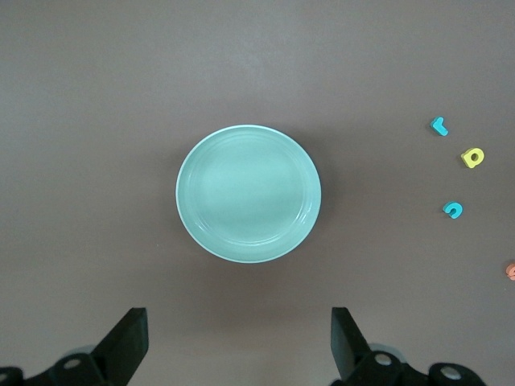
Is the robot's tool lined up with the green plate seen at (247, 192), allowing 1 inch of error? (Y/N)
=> N.
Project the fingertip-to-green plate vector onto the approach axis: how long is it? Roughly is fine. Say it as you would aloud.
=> Eleven inches.
